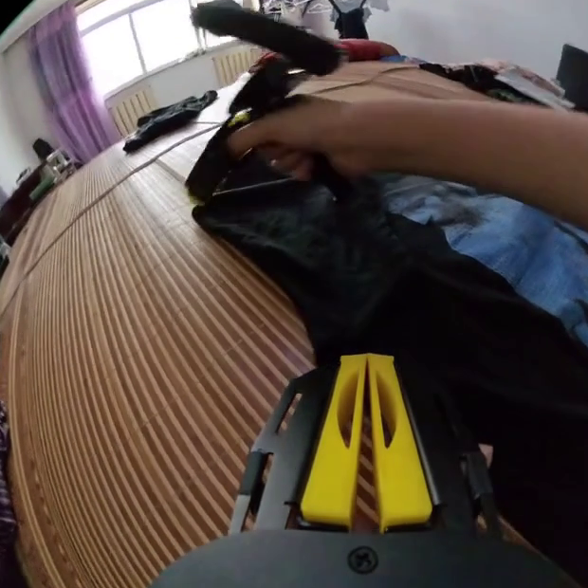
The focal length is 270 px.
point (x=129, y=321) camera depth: 67.9 cm
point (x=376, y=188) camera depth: 78.5 cm
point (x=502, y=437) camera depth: 32.1 cm
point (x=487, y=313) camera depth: 46.2 cm
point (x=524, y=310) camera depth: 43.5 cm
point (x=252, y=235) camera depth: 75.2 cm
